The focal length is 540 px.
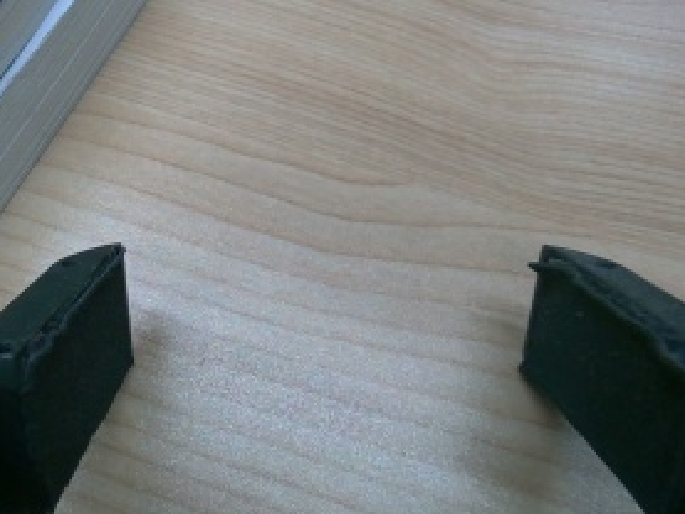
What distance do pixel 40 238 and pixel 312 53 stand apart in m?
0.082

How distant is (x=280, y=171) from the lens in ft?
0.401

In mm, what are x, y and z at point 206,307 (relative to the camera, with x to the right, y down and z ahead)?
(-27, 10, 106)

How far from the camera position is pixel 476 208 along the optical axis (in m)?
0.122

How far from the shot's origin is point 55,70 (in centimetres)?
11.4

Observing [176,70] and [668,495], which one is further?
[176,70]

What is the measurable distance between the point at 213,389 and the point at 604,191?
3.77 inches

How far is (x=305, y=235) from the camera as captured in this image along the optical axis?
115 millimetres

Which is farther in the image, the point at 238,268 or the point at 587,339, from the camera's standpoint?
the point at 238,268

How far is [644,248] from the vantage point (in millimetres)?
121

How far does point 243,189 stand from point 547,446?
0.078 meters

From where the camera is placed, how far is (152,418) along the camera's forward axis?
0.095 m

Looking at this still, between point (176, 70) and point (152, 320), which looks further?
point (176, 70)

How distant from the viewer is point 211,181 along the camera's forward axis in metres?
0.119

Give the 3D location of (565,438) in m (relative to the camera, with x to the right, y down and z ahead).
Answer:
(0.039, 0.032, 0.102)

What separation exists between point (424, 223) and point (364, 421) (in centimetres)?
4.4

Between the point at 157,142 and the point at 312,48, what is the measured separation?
49 mm

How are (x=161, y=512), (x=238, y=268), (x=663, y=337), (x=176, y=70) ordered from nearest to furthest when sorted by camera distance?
(x=663, y=337)
(x=161, y=512)
(x=238, y=268)
(x=176, y=70)

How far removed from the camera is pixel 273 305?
0.353 feet

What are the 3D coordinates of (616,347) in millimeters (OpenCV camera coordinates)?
(35, 11, 73)

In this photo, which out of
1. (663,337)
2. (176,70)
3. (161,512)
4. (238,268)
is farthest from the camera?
(176,70)

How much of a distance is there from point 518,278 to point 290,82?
72 millimetres

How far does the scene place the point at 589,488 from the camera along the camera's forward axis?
98 mm
